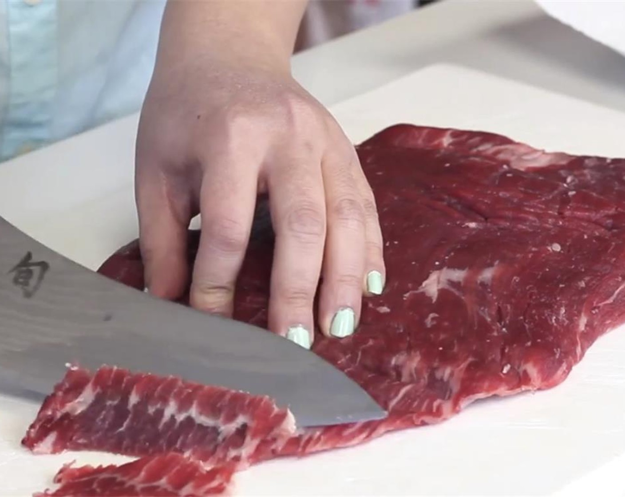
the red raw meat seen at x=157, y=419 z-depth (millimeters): 602
